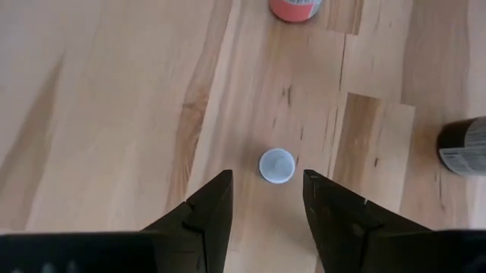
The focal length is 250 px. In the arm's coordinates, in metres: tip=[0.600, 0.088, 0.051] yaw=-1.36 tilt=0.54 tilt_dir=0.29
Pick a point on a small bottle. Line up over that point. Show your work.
Small bottle: pixel (461, 139)
Spot straight below the gripper: (270, 178)
Error right in the image ≈ 0.109 m
Error up in the image ≈ 0.022 m
Image right, in the arm's axes = (cos(yaw), sin(yaw)) = (cos(-1.36), sin(-1.36)) = (0.209, -0.978)
Image up, in the arm's axes = (-sin(yaw), cos(yaw)) = (0.978, 0.209)
Move = error right · image right + error up · image up = 0.109 · (0.209, -0.978) + 0.022 · (0.978, 0.209) = (0.044, -0.102) m
Goal = tip + move = (0.600, 0.088) + (0.044, -0.102) = (0.644, -0.014) m
Length of the move = √(0.044² + (-0.102)²) = 0.111 m
Lined up before the move (within 0.02 m)? 0.111 ≥ 0.02, so no
